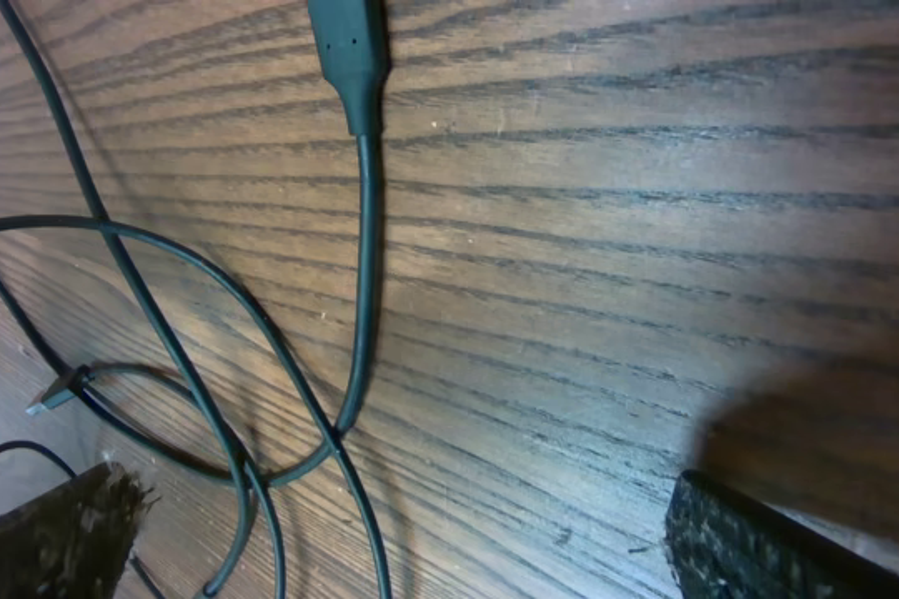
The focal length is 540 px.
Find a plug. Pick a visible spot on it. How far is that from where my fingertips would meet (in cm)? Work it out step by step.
Where the fingertips would meet: at (409, 494), depth ≈ 9.5 cm
Plug: at (360, 39), depth ≈ 10.5 cm
Ahead = object depth - fingertip depth = 10.5 - 9.5 = 1.0 cm
Right of the fingertips ≈ -1.0 cm
Down from the fingertips ≈ -8.5 cm
Distance = √(ahead² + right² + down²) = √(1.0² + (-1.0)² + (-8.5)²) = 8.6 cm
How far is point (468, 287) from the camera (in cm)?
11.6
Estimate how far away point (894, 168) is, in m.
0.07
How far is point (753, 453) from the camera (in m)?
0.09
